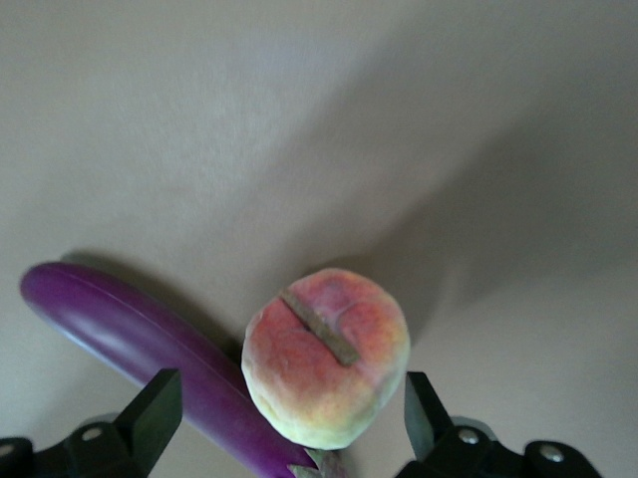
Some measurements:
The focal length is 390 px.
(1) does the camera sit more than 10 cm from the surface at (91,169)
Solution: yes
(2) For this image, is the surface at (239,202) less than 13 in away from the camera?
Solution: yes
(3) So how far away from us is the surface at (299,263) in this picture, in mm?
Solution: approximately 207 mm
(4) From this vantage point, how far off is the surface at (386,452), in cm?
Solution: approximately 23.7 cm
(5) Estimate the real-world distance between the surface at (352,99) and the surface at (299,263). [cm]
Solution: approximately 8.7 cm
